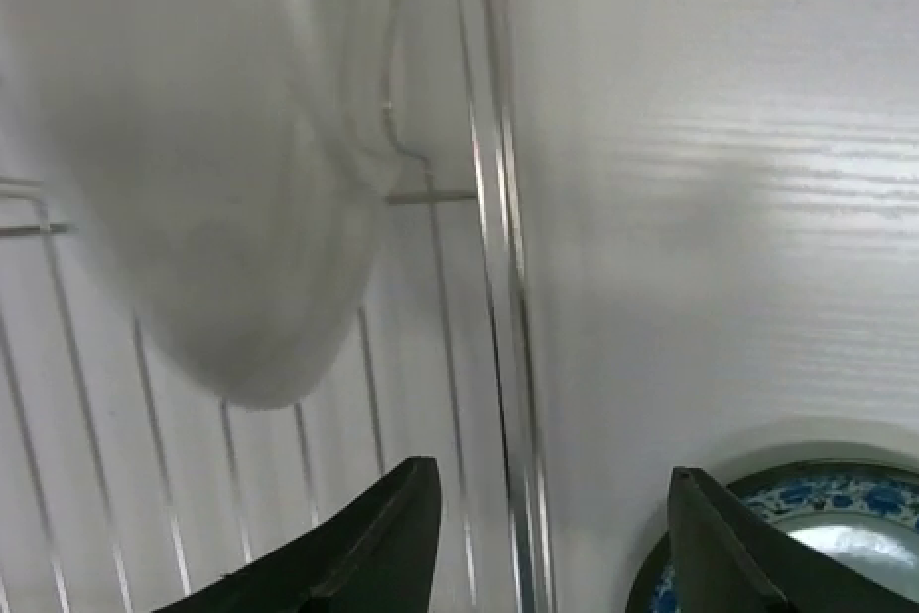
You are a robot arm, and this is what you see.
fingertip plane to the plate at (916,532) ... 0.05m
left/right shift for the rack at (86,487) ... left 0.20m
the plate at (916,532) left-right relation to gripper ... right
